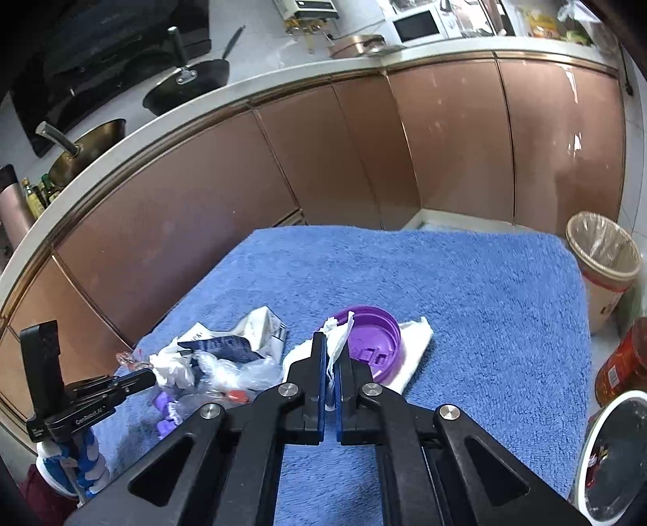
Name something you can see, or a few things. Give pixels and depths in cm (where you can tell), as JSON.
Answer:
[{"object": "purple lid", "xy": [372, 344], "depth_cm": 20.8}, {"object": "white tissue", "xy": [338, 344]}, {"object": "lined bin", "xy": [603, 259]}]

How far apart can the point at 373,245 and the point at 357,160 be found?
559 mm

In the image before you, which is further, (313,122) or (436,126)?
(436,126)

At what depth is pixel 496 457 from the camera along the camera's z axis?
0.137ft

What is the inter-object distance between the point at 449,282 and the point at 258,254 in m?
0.333

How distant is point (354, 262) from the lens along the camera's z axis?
1.059 feet

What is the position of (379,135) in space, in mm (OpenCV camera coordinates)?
(188, -517, 808)

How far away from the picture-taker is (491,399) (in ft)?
0.454

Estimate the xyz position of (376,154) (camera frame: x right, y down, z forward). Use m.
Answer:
(0.174, -0.439, 0.825)

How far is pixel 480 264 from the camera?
0.776 ft

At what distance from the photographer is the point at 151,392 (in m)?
0.259

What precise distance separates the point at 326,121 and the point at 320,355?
0.739 metres

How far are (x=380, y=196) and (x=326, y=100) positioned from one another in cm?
40.9

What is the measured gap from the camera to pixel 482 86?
528mm

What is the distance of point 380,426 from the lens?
65 millimetres

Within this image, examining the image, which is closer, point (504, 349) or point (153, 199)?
point (504, 349)

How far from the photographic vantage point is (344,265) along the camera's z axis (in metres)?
0.325

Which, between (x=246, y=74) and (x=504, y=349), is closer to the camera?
(x=504, y=349)
